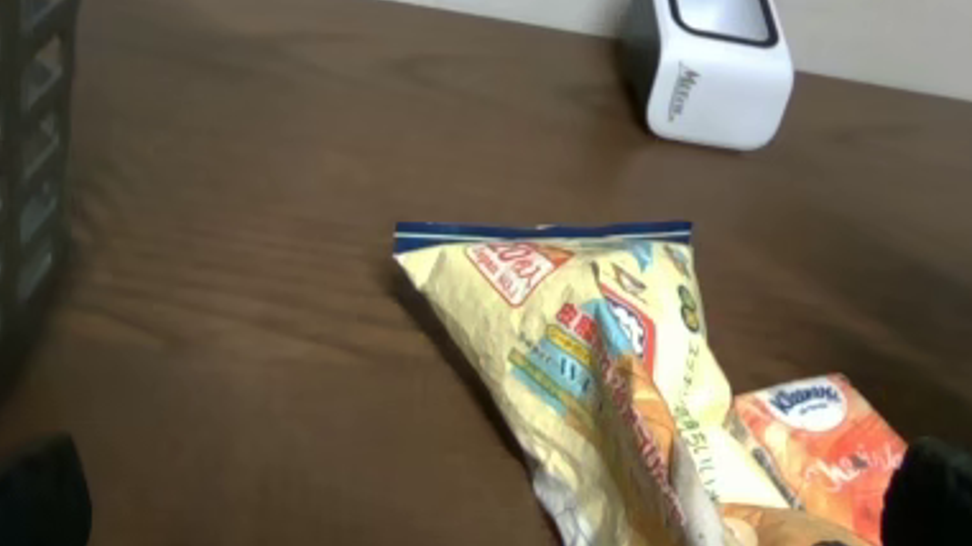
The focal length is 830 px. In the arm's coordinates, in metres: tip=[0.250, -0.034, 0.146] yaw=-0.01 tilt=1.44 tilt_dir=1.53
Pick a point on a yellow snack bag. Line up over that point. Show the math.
Yellow snack bag: pixel (567, 304)
Going straight down, the gripper lands: below the picture
Gap right in the picture ≈ 0.054 m
Gap up in the picture ≈ 0.164 m
Picture right, in the arm's axes = (cos(yaw), sin(yaw)) = (cos(-0.01), sin(-0.01)) = (1.000, -0.010)
Picture up, in the arm's axes = (-sin(yaw), cos(yaw)) = (0.010, 1.000)
Move = gap right × picture right + gap up × picture up = 0.054 × (1.000, -0.010) + 0.164 × (0.010, 1.000) = (0.056, 0.163) m
New position = tip + move = (0.250, -0.034) + (0.056, 0.163) = (0.306, 0.129) m
Distance to move = √(0.056² + 0.163²) = 0.172 m
Lined up already (within 0.02 m)? 0.172 ≥ 0.02, so no
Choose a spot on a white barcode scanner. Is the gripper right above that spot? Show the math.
White barcode scanner: pixel (702, 39)
Going straight down, the gripper lands: below the picture
Gap right in the picture ≈ 0.152 m
Gap up in the picture ≈ 0.406 m
Picture right, in the arm's axes = (cos(yaw), sin(yaw)) = (cos(-0.01), sin(-0.01)) = (1.000, -0.010)
Picture up, in the arm's axes = (-sin(yaw), cos(yaw)) = (0.010, 1.000)
Move = gap right × picture right + gap up × picture up = 0.152 × (1.000, -0.010) + 0.406 × (0.010, 1.000) = (0.156, 0.404) m
New position = tip + move = (0.250, -0.034) + (0.156, 0.404) = (0.406, 0.370) m
Distance to move = √(0.156² + 0.404²) = 0.433 m
Lined up (within 0.02 m)? 0.433 ≥ 0.02, so no
